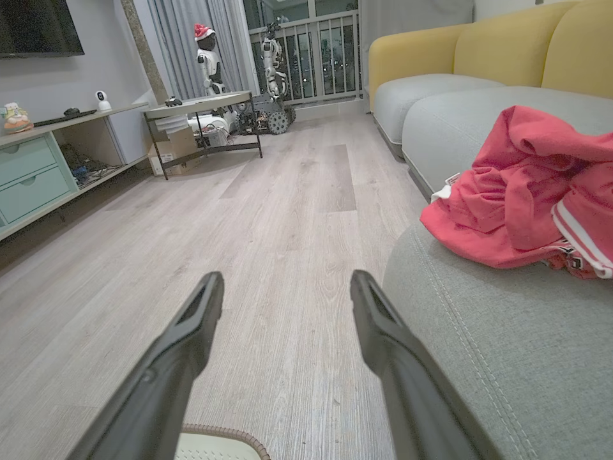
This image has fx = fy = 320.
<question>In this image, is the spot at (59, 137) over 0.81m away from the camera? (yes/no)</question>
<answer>yes</answer>
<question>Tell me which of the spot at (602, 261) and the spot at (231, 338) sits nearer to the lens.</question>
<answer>spot at (602, 261)</answer>
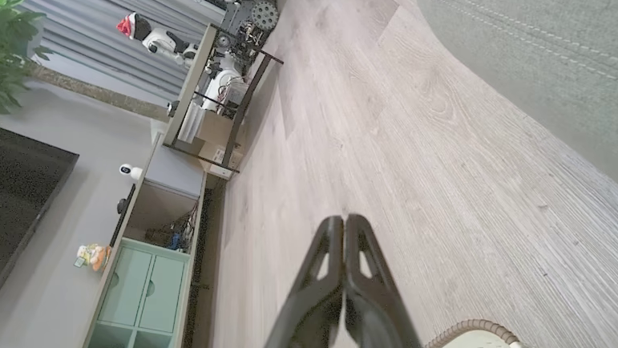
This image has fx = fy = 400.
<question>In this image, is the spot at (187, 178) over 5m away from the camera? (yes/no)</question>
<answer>no</answer>
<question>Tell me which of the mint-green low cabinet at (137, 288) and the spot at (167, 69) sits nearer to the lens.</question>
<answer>mint-green low cabinet at (137, 288)</answer>
